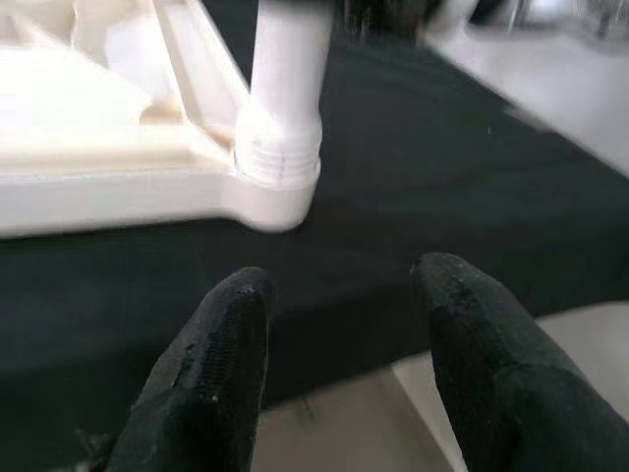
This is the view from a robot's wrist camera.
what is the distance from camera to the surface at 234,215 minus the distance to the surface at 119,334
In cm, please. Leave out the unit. 6.5
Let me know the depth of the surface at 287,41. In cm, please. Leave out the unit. 19.3
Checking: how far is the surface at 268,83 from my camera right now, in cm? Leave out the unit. 20.9
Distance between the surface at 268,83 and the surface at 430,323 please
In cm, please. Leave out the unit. 16.6
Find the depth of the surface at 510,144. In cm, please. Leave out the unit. 44.8
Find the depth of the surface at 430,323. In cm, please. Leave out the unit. 8.3
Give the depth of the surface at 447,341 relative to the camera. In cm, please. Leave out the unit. 7.5
